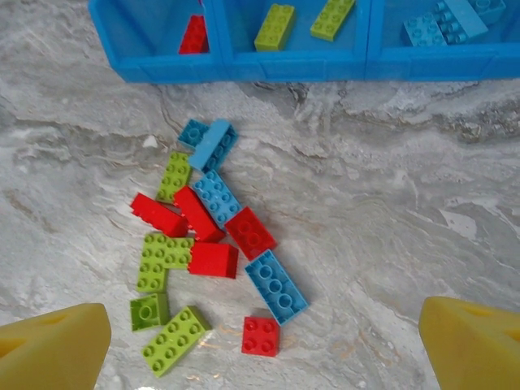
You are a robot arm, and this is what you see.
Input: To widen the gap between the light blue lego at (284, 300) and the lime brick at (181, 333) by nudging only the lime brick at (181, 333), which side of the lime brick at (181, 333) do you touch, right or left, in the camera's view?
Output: Right.
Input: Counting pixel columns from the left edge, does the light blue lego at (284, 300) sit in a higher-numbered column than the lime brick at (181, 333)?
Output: Yes.
